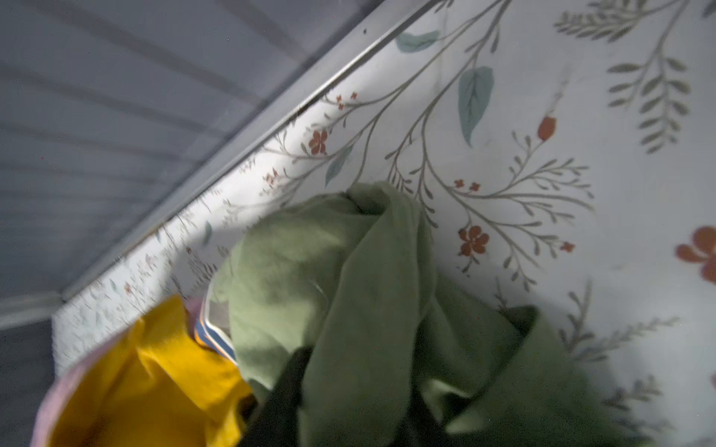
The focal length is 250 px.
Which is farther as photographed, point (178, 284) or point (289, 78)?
point (178, 284)

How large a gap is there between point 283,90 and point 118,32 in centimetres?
10.3

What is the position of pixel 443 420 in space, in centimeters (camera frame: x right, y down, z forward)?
(3.2, 6.3, 8.3)

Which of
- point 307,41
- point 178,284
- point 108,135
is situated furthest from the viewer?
point 178,284

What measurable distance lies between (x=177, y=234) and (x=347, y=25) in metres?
0.251

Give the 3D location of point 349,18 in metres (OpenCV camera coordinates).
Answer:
(0.002, -0.125, 0.168)

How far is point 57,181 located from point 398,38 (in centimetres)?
31.8

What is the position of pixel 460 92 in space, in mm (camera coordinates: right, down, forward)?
(55, -57, 122)

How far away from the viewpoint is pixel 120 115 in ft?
0.609

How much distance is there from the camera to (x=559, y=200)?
10.2cm

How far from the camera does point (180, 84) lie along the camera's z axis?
0.178m

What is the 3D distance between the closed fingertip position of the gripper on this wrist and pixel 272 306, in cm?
3.3

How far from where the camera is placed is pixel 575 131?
99 mm

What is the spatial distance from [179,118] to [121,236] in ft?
1.021

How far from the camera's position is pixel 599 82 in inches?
3.76

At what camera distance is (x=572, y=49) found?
3.92 inches

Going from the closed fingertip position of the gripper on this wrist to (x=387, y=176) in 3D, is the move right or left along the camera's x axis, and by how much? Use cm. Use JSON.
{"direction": "right", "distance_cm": 2.4}

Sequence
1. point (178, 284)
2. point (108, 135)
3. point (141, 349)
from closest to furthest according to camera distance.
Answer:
point (141, 349), point (108, 135), point (178, 284)

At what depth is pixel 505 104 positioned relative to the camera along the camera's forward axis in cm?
11.2

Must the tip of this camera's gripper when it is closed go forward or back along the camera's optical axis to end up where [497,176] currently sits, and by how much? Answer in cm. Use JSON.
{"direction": "forward", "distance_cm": 2.0}

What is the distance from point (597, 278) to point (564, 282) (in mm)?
10

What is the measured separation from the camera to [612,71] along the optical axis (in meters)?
0.094

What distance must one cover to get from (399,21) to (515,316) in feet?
0.517

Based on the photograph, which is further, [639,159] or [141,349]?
[141,349]

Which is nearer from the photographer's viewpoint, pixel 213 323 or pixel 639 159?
pixel 639 159

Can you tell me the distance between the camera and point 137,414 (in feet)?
0.482

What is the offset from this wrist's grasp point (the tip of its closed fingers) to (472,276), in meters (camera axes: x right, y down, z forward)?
(0.061, -0.024, 0.026)
